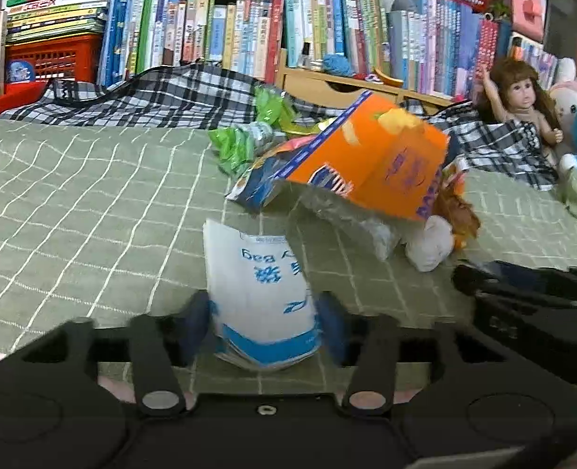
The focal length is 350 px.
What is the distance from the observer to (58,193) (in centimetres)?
25.5

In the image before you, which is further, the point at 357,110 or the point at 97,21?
the point at 97,21

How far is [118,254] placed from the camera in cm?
20.8

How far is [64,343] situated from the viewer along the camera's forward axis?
2.99 inches

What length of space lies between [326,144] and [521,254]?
22.7 cm

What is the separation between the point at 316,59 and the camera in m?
0.671

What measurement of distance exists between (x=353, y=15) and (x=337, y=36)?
6.2 cm

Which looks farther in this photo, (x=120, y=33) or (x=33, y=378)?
(x=120, y=33)

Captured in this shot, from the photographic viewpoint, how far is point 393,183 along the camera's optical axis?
0.231m

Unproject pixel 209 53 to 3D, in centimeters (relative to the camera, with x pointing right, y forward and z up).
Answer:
(-15.8, 63.5, 36.7)

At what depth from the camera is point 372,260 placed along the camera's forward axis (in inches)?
9.92

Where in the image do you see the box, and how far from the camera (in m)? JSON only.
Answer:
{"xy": [372, 160], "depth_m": 0.240}

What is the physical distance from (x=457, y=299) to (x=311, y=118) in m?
0.488

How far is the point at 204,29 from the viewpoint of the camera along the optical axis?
23.64 inches

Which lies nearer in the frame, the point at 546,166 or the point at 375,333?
the point at 375,333

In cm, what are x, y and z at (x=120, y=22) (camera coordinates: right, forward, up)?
(-32.0, 53.1, 40.6)

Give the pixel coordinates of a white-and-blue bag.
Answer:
(255, 287)

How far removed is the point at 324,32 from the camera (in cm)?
64.6

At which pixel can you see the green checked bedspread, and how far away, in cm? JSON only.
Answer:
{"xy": [32, 207], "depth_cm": 23.0}

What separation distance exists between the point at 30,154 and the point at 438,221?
1.324 ft
